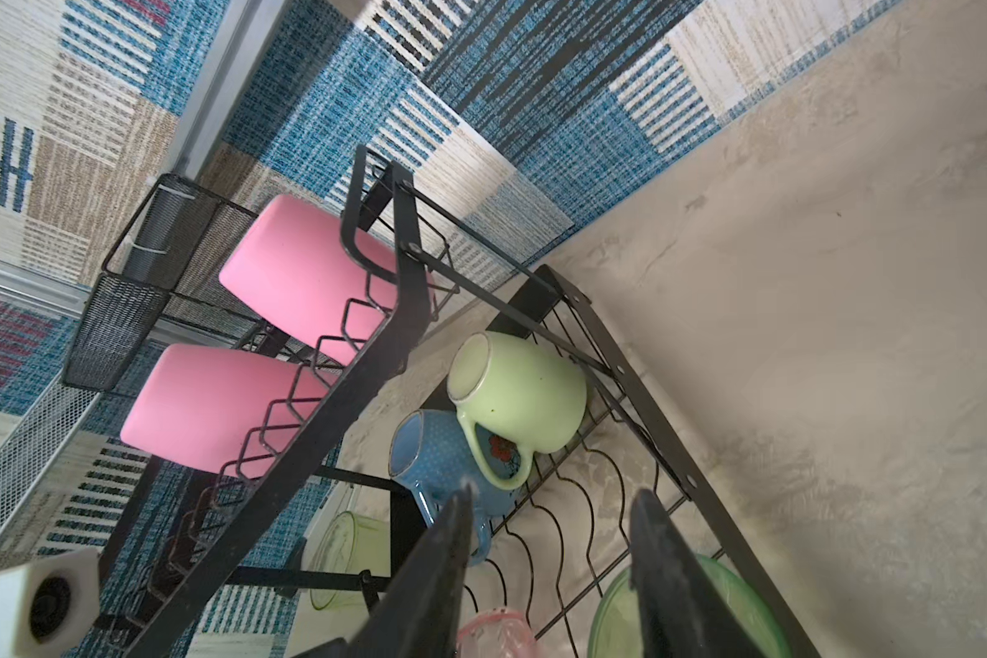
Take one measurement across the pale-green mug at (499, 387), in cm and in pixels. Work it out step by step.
Actual size: about 12.2 cm
Edge pixels: (461, 346), (557, 449)
Size in the image = sqrt((557 - 461)^2 + (449 - 346)^2) = 141 px
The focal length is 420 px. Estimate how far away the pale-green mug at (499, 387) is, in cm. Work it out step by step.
Distance from the camera = focal length * actual size / size in the image = 420 * 12.2 / 141 = 36.3 cm
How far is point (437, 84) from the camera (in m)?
0.446
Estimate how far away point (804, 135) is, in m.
0.379
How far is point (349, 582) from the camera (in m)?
0.351
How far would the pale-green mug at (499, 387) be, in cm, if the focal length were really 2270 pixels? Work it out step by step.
Distance from the camera = focal length * actual size / size in the image = 2270 * 12.2 / 141 = 196.4 cm
